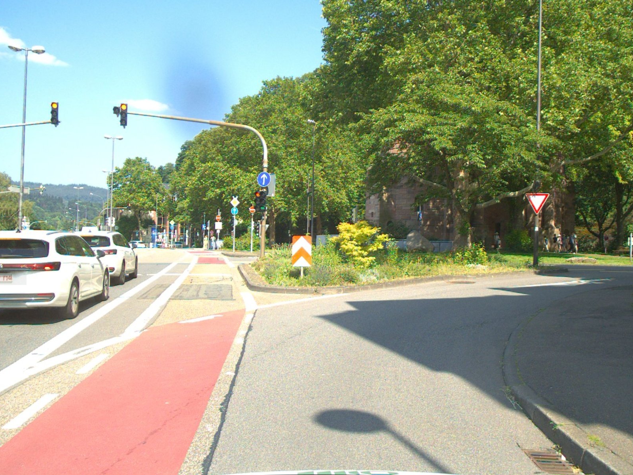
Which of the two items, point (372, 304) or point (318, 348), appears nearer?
point (318, 348)

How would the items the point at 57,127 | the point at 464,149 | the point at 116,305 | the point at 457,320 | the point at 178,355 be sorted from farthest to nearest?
the point at 57,127
the point at 464,149
the point at 116,305
the point at 457,320
the point at 178,355

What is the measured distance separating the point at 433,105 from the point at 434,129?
3.03 meters

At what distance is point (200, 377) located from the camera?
274 inches

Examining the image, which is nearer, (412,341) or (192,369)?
(192,369)

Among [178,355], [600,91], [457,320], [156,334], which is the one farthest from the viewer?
[600,91]

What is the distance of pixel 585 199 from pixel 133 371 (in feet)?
245

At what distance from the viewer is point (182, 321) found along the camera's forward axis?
1097 centimetres

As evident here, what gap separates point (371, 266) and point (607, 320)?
1184 cm

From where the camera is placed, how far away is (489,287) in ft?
57.4

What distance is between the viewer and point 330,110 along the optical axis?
4119 centimetres

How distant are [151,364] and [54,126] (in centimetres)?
2077

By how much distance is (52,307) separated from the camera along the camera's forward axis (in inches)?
413

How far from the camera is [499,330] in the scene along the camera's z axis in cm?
1007

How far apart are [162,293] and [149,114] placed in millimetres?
12362

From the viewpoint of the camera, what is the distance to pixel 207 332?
32.3 feet

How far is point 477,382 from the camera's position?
6.67m

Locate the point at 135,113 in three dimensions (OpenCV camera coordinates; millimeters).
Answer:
(-7282, -4765, 25726)

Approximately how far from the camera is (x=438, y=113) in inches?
843

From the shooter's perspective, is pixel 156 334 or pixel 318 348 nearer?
pixel 318 348

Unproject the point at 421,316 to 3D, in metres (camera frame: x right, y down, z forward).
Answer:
(1.92, 1.36, 11.67)

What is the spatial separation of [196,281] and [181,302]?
5.83 meters

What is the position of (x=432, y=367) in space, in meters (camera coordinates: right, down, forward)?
(1.33, 1.43, 7.34)
